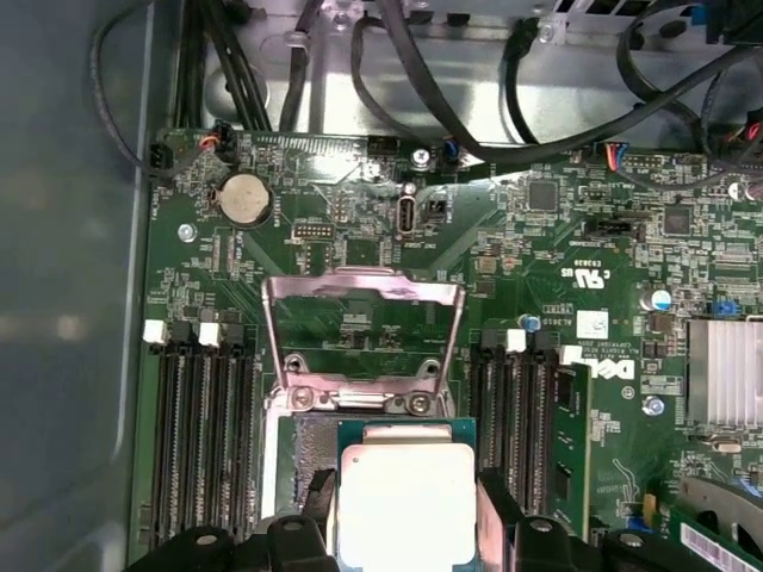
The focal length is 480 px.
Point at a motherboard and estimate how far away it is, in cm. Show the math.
Pixel: (597, 285)
Endpoints: (144, 346), (754, 346)
Size in the image = 754 − 144 = 610 px
Real size ≈ 23.8 cm
Distance from the camera = focal length × real size / size in the image = 480 × 23.8 / 610 = 18.7 cm
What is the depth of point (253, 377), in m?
0.190
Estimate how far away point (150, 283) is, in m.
0.192
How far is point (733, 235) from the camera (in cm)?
19.9
